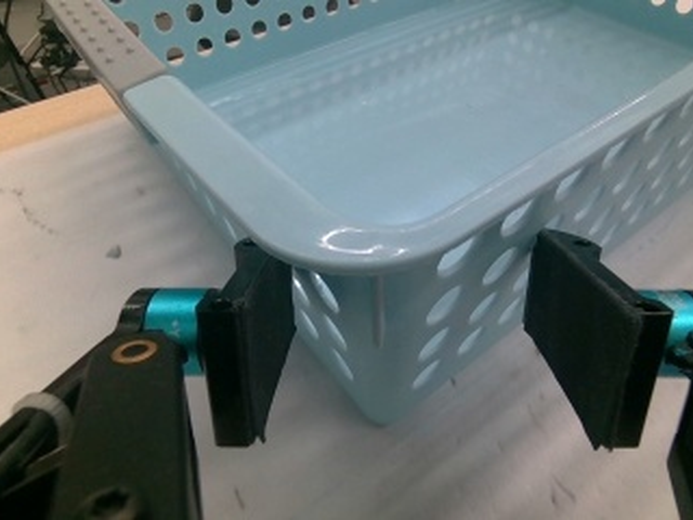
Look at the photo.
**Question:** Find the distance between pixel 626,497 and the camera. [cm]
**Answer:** 11.5cm, roughly.

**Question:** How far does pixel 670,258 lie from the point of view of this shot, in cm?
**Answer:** That's 16.4cm.

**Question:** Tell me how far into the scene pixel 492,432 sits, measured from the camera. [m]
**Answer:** Maybe 0.128m.

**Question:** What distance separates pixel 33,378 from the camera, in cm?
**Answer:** Maybe 14.5cm.

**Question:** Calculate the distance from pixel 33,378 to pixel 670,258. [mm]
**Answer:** It comes to 216mm.

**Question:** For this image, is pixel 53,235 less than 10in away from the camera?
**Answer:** Yes

